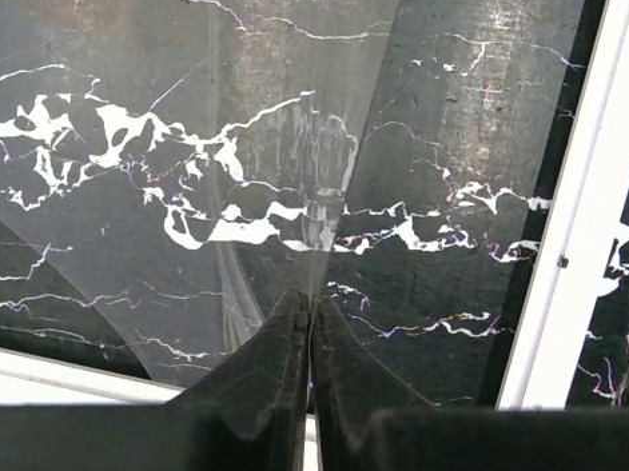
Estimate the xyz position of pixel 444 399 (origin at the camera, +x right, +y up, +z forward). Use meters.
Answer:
(0.060, -0.076, 0.267)

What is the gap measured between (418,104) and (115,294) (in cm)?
16.0

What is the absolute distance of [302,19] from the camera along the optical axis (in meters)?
0.24

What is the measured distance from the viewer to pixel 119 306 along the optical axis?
0.27m

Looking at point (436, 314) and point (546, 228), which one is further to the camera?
point (436, 314)

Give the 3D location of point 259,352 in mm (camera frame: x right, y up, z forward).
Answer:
(-9, -20, 100)

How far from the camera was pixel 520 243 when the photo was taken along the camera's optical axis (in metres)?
0.25

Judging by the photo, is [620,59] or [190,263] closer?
[620,59]

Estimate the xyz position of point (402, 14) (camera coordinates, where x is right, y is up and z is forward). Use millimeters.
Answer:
(37, 93, 241)

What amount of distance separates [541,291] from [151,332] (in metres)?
0.17

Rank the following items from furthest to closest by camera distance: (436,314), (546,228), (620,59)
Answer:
1. (436,314)
2. (546,228)
3. (620,59)

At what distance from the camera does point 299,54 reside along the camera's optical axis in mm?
245

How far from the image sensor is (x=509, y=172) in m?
0.25

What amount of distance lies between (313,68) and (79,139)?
10.7 cm

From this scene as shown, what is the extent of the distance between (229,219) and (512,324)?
0.14 m

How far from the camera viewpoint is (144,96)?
25.0 centimetres

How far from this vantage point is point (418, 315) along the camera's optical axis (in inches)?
10.27

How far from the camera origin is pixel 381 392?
8.3 cm

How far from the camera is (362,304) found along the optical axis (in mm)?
261

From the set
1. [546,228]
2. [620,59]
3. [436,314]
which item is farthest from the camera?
[436,314]

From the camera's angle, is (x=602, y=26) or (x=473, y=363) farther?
(x=473, y=363)

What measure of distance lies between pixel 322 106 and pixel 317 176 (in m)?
0.03

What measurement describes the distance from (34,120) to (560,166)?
0.23 metres
